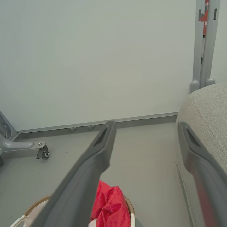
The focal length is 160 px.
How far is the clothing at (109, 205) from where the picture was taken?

35.5 cm.

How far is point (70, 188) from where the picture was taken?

6.7 cm.

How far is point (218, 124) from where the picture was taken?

26.5 cm.

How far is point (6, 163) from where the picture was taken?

86.6 cm.

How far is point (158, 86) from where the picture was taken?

67.2 cm.

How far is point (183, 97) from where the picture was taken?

68.4 cm.

